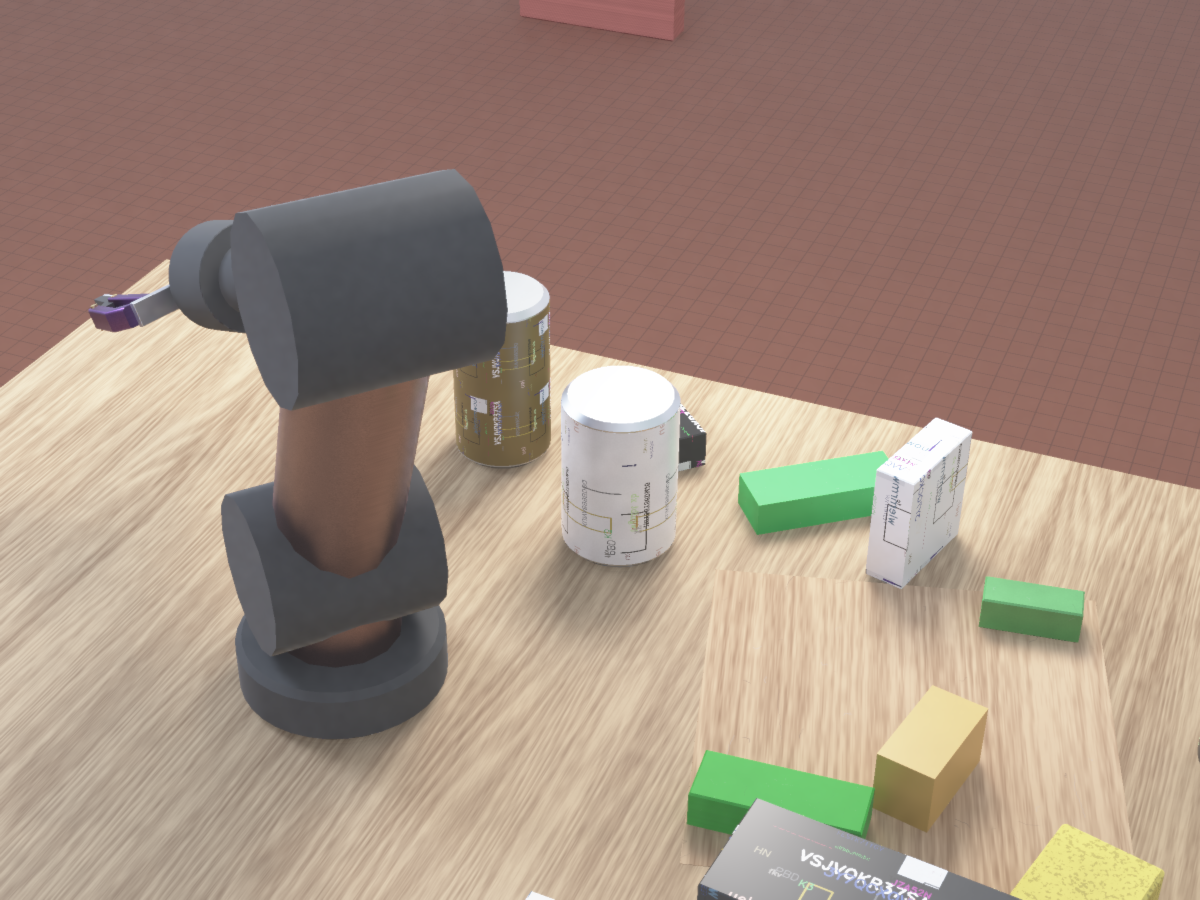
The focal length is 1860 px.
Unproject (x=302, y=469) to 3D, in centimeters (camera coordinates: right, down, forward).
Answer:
(-14.9, 1.0, 93.5)

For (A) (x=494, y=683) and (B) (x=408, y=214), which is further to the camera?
(A) (x=494, y=683)

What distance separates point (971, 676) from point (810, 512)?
0.559 feet

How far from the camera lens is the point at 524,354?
122.8 cm

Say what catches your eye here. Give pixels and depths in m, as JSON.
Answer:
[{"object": "block", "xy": [929, 758], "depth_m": 0.988}]

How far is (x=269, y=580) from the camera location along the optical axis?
990 millimetres

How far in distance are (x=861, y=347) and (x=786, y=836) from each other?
1.785 m

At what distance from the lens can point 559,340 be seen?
2633mm

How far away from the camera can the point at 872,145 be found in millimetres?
3177

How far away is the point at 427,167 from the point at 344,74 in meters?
0.429

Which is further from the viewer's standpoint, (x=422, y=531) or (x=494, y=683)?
(x=494, y=683)

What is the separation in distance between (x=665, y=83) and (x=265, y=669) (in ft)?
8.166

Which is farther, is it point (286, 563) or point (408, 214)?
point (286, 563)

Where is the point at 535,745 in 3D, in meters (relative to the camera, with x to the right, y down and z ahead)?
(-0.036, 0.167, 1.052)

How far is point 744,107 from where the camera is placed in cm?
330.5

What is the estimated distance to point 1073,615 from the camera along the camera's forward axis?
3.664 feet

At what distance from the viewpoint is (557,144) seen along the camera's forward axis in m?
3.172

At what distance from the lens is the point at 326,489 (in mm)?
939
